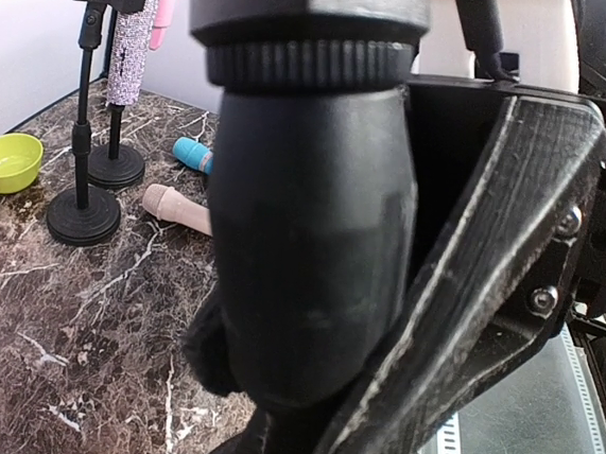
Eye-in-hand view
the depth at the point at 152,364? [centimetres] About 34.5 cm
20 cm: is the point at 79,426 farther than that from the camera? Yep
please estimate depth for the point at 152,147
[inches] About 24.2 in
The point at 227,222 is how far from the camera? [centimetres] About 4.2 cm
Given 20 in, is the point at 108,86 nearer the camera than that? Yep
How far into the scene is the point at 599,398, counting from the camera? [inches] About 20.2 in
